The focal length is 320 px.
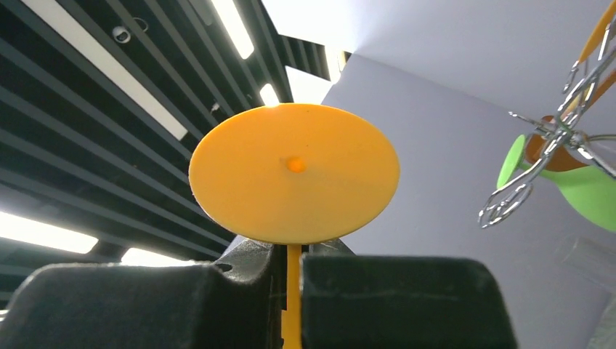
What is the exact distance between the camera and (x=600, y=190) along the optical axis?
0.353m

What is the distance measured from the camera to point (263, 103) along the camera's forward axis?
2726 mm

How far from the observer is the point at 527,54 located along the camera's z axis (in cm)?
68.5

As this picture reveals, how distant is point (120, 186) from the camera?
2073 mm

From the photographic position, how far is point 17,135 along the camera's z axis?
58.19 inches

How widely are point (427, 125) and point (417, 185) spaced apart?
18.8cm

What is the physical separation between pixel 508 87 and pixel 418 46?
257 millimetres

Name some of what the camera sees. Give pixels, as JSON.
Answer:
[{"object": "stem", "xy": [293, 305]}]

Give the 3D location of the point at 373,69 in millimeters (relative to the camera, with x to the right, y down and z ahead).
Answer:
(196, -339, 1030)

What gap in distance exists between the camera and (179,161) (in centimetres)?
241.0

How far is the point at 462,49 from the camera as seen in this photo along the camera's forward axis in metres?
0.780

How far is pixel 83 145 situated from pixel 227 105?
39.69 inches

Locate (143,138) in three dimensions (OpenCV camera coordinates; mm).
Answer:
(-1119, -227, 2061)

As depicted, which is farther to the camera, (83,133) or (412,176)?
(83,133)

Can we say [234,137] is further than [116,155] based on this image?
No

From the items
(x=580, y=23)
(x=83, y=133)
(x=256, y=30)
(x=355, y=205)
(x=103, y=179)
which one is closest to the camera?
(x=355, y=205)

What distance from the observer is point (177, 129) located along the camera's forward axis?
2170mm

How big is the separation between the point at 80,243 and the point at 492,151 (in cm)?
232.3
